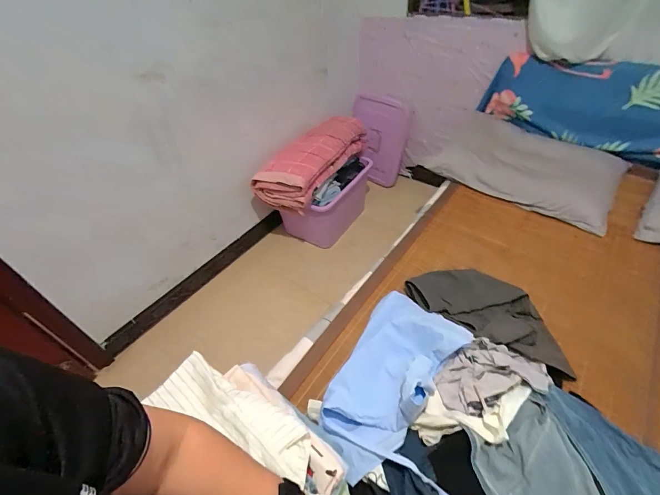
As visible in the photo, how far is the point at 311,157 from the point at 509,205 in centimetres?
85.4

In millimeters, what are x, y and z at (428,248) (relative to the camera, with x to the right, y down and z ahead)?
(347, 5, 1168)

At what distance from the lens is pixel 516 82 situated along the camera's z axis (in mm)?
1447

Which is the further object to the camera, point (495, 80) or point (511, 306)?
point (495, 80)

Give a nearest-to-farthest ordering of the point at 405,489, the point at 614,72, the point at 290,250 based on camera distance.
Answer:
the point at 405,489 → the point at 614,72 → the point at 290,250

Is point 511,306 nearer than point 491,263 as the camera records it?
Yes

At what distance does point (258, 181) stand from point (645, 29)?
155.3cm

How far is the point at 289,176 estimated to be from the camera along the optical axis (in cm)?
143.7

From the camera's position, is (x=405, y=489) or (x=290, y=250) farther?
(x=290, y=250)

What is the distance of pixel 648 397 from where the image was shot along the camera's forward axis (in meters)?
0.820

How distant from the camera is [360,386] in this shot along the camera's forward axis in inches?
30.68

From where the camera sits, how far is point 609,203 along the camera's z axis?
3.922ft

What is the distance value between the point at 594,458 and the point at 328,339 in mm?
633

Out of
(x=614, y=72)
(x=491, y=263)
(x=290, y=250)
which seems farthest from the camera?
(x=290, y=250)

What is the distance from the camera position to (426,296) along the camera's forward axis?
96.4 cm

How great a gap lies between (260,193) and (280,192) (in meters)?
0.114

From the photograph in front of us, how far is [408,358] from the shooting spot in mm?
819

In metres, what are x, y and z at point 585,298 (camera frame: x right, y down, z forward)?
(0.781, 0.155, 1.007)

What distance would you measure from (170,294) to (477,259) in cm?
131.8

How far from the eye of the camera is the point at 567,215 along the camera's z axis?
1205 mm

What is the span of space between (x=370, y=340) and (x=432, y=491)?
347 mm

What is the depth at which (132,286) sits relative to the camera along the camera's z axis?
1.384 m

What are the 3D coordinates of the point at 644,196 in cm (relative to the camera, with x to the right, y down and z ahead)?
(119.5, -19.5, 125.2)
